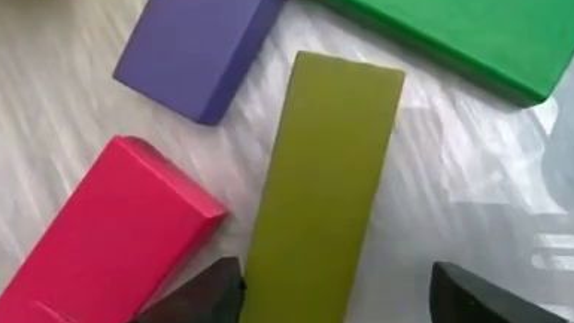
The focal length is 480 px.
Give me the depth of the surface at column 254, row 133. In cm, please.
12.0
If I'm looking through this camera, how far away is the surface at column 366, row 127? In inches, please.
3.9
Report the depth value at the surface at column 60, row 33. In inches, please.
5.1
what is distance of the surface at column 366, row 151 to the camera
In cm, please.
10.0
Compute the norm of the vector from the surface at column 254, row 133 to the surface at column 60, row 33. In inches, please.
2.3
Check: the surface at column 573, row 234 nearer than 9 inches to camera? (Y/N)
Y
